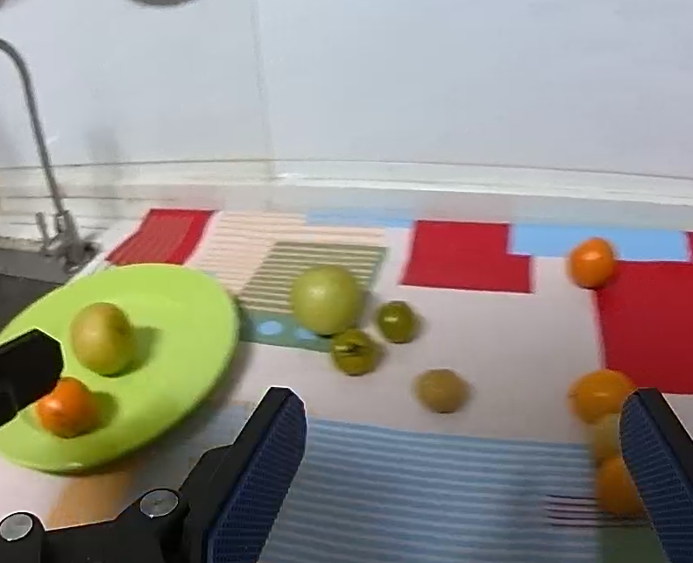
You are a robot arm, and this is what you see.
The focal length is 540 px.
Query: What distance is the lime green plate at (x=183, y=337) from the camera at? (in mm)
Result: 387 millimetres
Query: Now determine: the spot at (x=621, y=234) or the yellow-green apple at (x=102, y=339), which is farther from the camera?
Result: the spot at (x=621, y=234)
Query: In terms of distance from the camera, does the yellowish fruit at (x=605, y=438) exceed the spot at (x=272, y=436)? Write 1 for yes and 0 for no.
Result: 1
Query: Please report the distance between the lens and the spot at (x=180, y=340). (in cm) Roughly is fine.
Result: 39 centimetres
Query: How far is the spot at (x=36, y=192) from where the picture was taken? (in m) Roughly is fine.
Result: 0.64 metres
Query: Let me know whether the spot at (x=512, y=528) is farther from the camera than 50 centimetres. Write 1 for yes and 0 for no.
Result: 0
